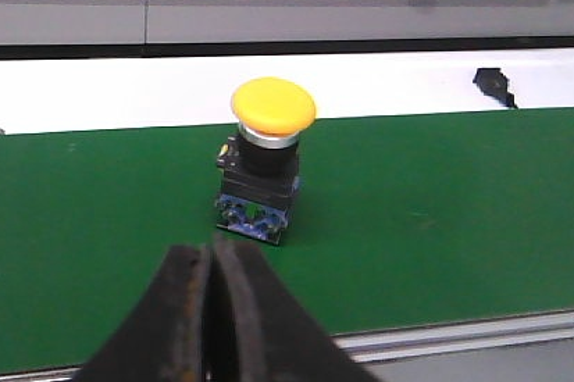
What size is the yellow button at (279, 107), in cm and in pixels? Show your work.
Physical size: about 3.8 cm
Opposite edges: (232, 107), (314, 107)
Apparent size = 314 - 232 = 82 px
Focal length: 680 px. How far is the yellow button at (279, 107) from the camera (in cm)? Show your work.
Distance = focal length * physical size / apparent size = 680 * 3.8 / 82 = 31.5 cm
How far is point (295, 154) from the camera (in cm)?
32.4
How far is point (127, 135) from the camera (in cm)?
39.8
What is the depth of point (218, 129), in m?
0.409
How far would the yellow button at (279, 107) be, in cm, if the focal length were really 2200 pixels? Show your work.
Distance = focal length * physical size / apparent size = 2200 * 3.8 / 82 = 102.0 cm
